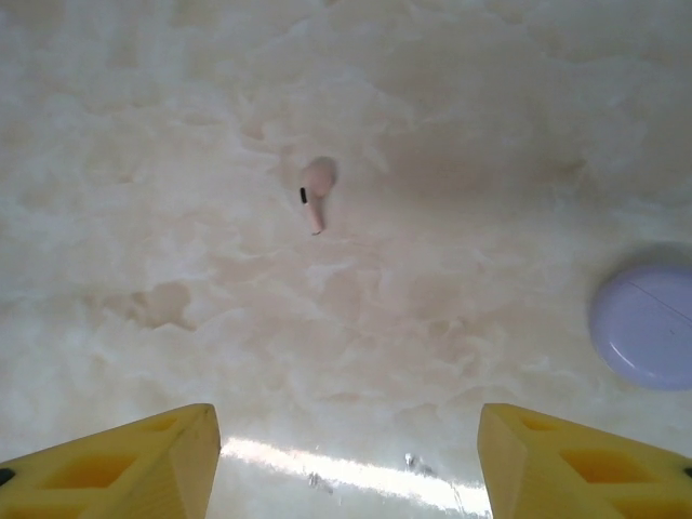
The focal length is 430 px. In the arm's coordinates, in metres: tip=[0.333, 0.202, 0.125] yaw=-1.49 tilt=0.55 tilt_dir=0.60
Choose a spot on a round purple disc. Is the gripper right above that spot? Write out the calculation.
Round purple disc: at (648, 328)
Where the gripper would land: (415, 342)
Gap right in the image ≈ 0.091 m
Gap up in the image ≈ 0.013 m
Image right, in the arm's axes = (cos(yaw), sin(yaw)) = (cos(-1.49), sin(-1.49)) = (0.081, -0.997)
Image up, in the arm's axes = (-sin(yaw), cos(yaw)) = (0.997, 0.081)
Move = gap right × image right + gap up × image up = 0.091 × (0.081, -0.997) + 0.013 × (0.997, 0.081) = (0.020, -0.090) m
New position = tip + move = (0.333, 0.202) + (0.020, -0.090) = (0.353, 0.112) m
Distance to move = √(0.020² + (-0.090)²) = 0.092 m
Lined up (within 0.02 m)? 0.092 ≥ 0.02, so no
